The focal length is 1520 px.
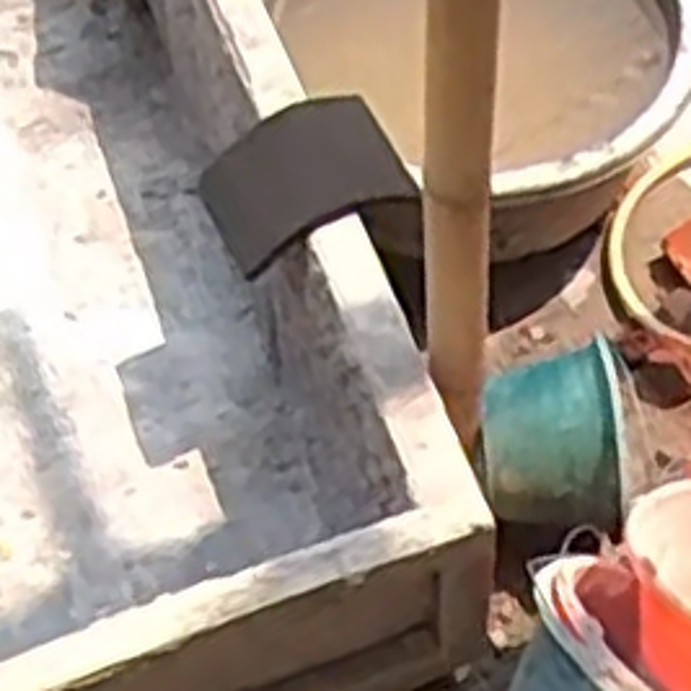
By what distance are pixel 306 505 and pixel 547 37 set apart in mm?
779

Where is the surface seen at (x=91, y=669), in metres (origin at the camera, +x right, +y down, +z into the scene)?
(-0.247, 0.316, 1.507)

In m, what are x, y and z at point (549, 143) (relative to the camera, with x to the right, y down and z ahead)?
(0.293, -0.290, 2.166)

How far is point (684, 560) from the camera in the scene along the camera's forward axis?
5.644 ft

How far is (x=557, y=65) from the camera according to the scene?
2.195 m

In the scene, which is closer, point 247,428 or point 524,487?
point 524,487

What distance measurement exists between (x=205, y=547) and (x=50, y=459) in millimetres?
257

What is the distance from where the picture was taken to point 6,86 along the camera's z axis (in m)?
2.485

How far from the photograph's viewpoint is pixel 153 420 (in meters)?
2.082

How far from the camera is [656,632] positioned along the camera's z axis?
1643mm

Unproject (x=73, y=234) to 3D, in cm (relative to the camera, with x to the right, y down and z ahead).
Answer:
(-40.3, -16.6, 228.9)

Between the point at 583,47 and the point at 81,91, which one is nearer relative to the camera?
the point at 583,47

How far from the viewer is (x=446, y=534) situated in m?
1.578

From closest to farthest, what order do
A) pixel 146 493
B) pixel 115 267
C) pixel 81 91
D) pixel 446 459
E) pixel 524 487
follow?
pixel 446 459 → pixel 524 487 → pixel 146 493 → pixel 115 267 → pixel 81 91

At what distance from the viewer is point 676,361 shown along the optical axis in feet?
6.872

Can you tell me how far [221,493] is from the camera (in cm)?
199.1

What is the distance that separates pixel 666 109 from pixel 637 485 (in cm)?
53.8

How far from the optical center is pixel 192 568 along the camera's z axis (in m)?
1.945

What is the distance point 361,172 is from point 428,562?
539 mm

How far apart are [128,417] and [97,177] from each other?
47.8cm

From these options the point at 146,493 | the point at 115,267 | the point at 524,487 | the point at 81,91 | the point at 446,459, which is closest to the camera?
the point at 446,459

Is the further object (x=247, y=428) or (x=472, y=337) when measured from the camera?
(x=247, y=428)

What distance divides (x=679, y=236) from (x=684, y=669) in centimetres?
74.8
